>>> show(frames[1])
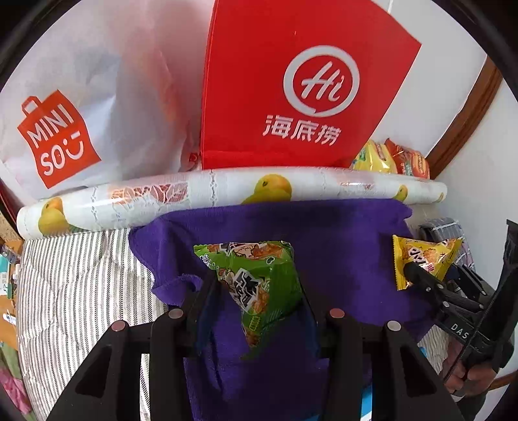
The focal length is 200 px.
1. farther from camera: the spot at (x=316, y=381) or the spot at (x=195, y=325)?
The spot at (x=316, y=381), I'd say.
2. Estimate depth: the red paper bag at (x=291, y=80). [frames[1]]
It's about 14.7 centimeters away.
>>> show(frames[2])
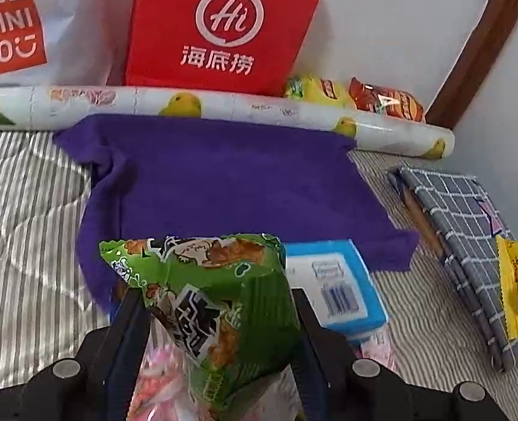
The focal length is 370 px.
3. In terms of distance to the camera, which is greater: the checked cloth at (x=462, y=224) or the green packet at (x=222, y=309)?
I think the checked cloth.
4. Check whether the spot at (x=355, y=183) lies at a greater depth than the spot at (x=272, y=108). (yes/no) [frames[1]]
Yes.
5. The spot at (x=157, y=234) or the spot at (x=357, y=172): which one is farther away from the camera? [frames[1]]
That's the spot at (x=357, y=172).
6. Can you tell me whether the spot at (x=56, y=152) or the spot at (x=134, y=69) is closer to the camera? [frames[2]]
That would be the spot at (x=56, y=152).
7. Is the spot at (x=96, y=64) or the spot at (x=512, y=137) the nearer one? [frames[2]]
That's the spot at (x=96, y=64).
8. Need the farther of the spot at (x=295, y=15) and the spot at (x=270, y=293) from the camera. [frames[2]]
Looks like the spot at (x=295, y=15).
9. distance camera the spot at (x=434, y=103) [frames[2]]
Roughly 78.6 centimeters from the viewpoint.
